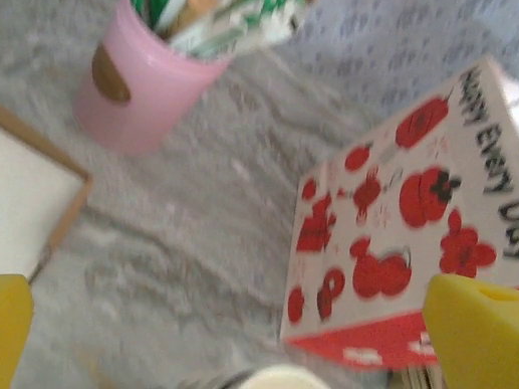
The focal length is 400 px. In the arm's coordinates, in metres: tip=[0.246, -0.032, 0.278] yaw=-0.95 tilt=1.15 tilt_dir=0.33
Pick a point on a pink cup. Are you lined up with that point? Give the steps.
Pink cup: pixel (128, 117)
Spot straight below the gripper: (31, 380)
Error right in the image: about 0.018 m
Error up in the image: about 0.204 m
Image right, in the arm's axes = (cos(yaw), sin(yaw)) = (cos(-0.95), sin(-0.95)) = (0.582, -0.813)
Image up, in the arm's axes = (-sin(yaw), cos(yaw)) = (0.813, 0.582)
Move = error right * image right + error up * image up = 0.018 * (0.582, -0.813) + 0.204 * (0.813, 0.582) = (0.176, 0.104) m
Target = tip + move = (0.246, -0.032) + (0.176, 0.104) = (0.422, 0.072) m
Length of the move = sqrt(0.176^2 + 0.104^2) = 0.204 m
Lined up (within 0.02 m)? 0.204 >= 0.02, so no
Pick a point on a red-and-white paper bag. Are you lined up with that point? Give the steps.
Red-and-white paper bag: pixel (430, 197)
Spot straight below the gripper: (31, 380)
Error right in the image: about 0.244 m
Error up in the image: about 0.129 m
Image right, in the arm's axes = (cos(yaw), sin(yaw)) = (cos(-0.95), sin(-0.95)) = (0.582, -0.813)
Image up, in the arm's axes = (-sin(yaw), cos(yaw)) = (0.813, 0.582)
Move = error right * image right + error up * image up = 0.244 * (0.582, -0.813) + 0.129 * (0.813, 0.582) = (0.247, -0.123) m
Target = tip + move = (0.246, -0.032) + (0.247, -0.123) = (0.493, -0.155) m
Length of the move = sqrt(0.247^2 + (-0.123)^2) = 0.276 m
Lined up (within 0.02 m)? 0.276 >= 0.02, so no
